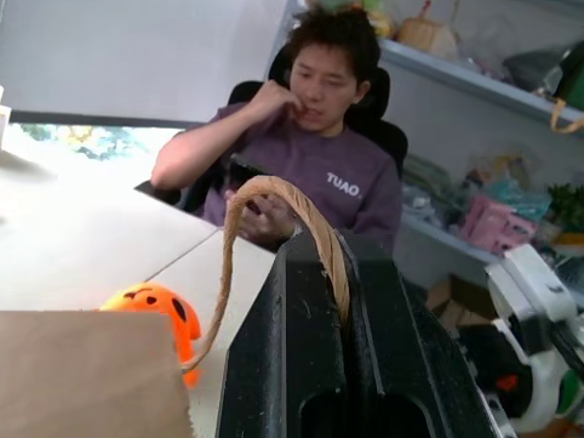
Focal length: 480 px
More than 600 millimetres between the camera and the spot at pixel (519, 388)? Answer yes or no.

No.

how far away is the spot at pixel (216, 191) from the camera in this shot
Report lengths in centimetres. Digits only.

101.9

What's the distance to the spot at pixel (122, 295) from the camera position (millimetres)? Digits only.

361

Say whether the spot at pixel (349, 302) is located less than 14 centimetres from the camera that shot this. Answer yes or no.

Yes.

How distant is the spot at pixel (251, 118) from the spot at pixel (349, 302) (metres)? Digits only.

0.977

